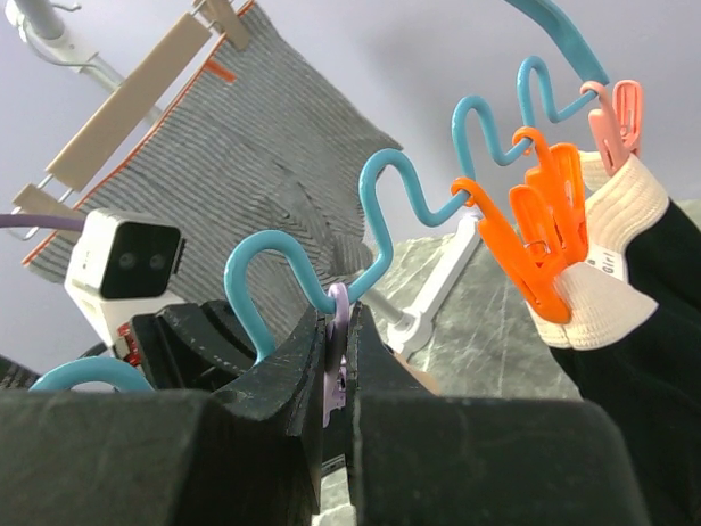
> At what distance from the camera does the spot at (387,328) appear in centimetres? Just the number.
67
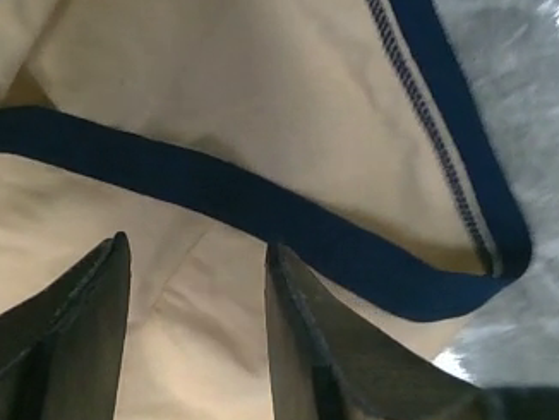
> At what distance from the camera does the spot at (381,107) appear in centimetres? Just the number.
17
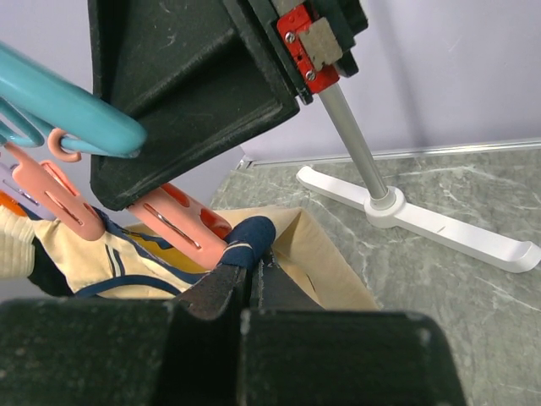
> At what distance from the camera does the spot at (301,79) appear in centimetres? Just the number.
8
